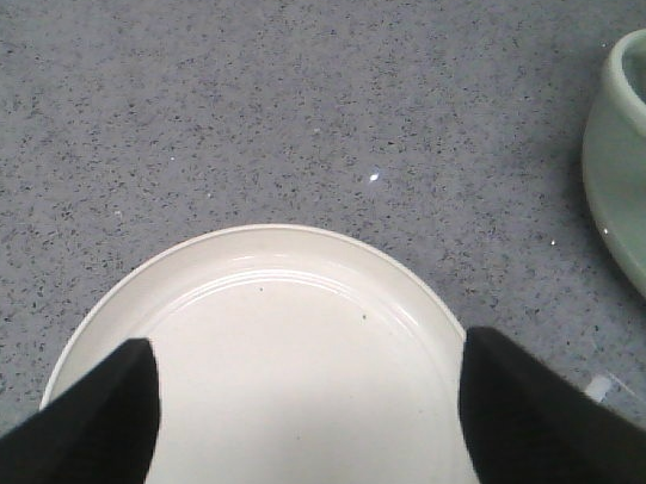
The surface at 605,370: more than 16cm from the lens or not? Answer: Yes
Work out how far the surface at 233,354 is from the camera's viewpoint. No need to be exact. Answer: 29cm
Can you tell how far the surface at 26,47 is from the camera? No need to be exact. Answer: 42cm
